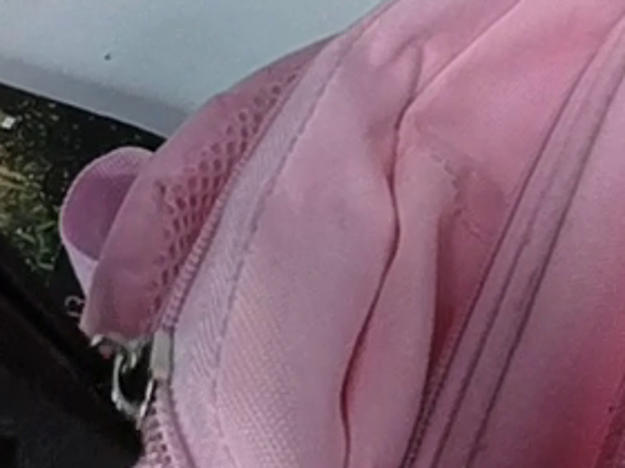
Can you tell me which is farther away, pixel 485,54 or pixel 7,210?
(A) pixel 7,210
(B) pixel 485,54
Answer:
(A)
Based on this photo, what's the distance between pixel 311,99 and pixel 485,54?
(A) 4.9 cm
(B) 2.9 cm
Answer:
(A)
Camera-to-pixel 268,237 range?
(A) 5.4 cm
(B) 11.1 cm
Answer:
(B)
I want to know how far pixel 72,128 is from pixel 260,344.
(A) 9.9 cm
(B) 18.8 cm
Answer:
(B)
